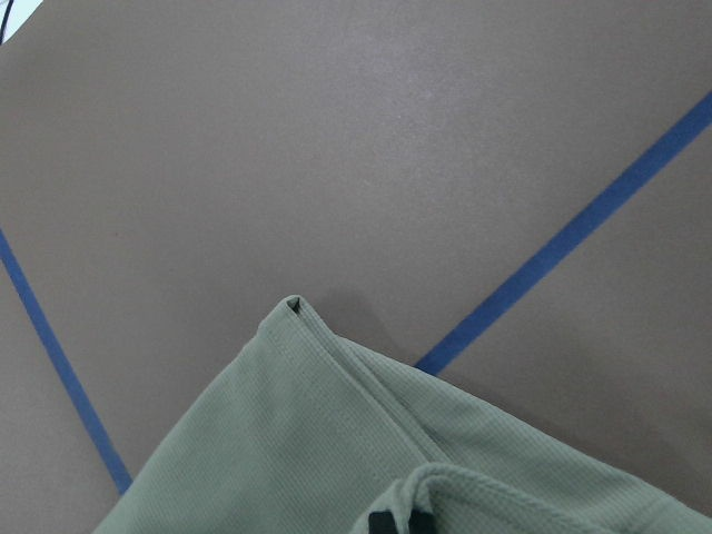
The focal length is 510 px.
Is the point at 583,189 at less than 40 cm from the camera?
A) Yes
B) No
A

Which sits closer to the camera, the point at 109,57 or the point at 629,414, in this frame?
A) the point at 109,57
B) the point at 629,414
B

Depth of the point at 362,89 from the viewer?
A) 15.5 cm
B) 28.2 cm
B

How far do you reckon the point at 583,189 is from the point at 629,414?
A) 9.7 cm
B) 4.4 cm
A

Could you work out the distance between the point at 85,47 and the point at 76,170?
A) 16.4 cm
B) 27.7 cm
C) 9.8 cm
C

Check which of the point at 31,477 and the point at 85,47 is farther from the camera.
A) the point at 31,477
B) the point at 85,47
B

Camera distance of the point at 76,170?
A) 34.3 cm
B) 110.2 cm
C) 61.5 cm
A

